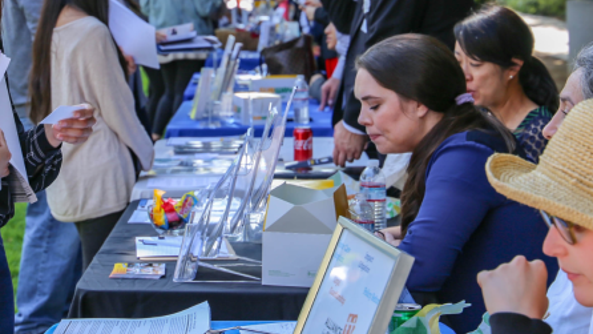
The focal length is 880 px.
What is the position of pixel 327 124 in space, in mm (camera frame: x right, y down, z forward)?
(160, -222, 4606)

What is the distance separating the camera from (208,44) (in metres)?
6.30

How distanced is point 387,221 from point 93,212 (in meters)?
1.09

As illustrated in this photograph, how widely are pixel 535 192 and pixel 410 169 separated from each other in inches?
50.7

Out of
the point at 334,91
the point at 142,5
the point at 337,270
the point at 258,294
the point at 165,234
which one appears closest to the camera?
the point at 337,270

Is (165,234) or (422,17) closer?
(165,234)

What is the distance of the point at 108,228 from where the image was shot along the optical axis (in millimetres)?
3339

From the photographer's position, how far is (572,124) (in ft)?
4.70

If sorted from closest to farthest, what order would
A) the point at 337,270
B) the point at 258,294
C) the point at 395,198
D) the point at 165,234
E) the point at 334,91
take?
the point at 337,270 < the point at 258,294 < the point at 165,234 < the point at 395,198 < the point at 334,91

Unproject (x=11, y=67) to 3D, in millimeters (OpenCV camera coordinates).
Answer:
(-1325, -462, 3967)

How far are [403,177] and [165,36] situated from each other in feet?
11.1

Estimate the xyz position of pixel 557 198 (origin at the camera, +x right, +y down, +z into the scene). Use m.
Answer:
(0.40, 0.05, 1.40)

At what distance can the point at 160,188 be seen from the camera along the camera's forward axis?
3.27 m

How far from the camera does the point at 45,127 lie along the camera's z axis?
202cm

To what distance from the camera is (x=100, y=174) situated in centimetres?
325

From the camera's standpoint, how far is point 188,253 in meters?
2.29

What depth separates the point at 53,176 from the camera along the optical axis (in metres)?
2.08

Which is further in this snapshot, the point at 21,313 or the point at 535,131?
the point at 21,313

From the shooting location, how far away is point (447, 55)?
2698 millimetres

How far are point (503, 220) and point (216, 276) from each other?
0.77 m

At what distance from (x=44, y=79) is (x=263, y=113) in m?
1.70

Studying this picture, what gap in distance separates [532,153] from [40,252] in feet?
6.90

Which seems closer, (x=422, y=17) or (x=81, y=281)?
(x=81, y=281)
